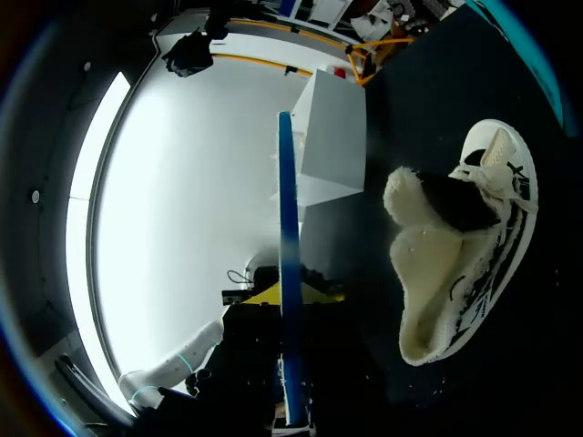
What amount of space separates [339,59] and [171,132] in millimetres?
1856

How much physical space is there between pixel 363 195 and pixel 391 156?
10.2cm

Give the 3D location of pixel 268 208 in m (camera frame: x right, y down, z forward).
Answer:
(-0.208, -0.071, 1.601)

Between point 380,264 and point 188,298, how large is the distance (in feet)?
5.568

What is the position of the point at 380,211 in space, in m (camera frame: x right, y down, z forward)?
(0.153, -0.008, 0.316)

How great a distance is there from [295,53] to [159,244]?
2.320 metres

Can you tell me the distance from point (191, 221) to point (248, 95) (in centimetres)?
126.3

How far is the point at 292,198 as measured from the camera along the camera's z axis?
8.8 cm

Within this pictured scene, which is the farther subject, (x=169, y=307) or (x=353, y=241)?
(x=169, y=307)

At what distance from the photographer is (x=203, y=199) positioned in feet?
4.848

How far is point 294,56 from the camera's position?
1.567m

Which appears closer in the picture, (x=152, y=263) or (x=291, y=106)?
(x=152, y=263)

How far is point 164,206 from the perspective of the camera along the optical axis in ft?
4.567

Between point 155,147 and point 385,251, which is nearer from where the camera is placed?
point 385,251

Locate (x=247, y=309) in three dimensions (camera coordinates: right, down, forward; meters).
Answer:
(-0.021, 0.042, 0.079)

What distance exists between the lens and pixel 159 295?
4.411 feet

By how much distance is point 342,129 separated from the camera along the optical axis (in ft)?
1.217

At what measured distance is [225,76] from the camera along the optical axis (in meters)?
1.463

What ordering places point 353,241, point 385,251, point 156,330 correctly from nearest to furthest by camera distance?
point 385,251 < point 353,241 < point 156,330

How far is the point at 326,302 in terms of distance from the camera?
0.292ft

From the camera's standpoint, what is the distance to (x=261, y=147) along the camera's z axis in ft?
5.160

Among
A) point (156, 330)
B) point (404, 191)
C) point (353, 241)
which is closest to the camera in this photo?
point (404, 191)

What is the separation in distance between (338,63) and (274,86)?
790mm
